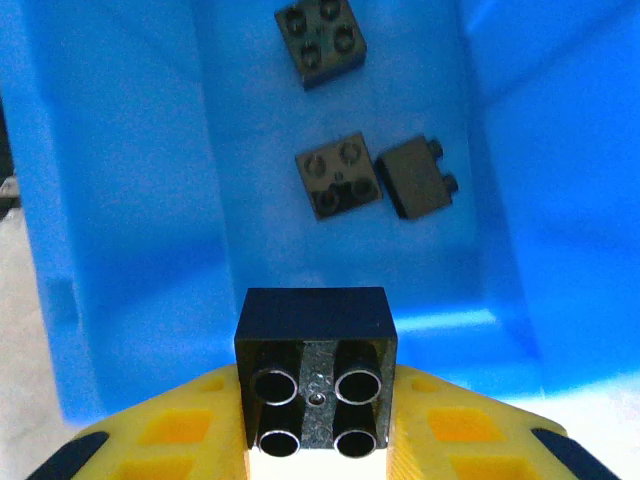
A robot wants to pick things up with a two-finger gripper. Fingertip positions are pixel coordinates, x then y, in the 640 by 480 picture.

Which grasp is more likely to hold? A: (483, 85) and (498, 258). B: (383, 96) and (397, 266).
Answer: B

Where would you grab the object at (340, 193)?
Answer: [[370, 113], [375, 235]]

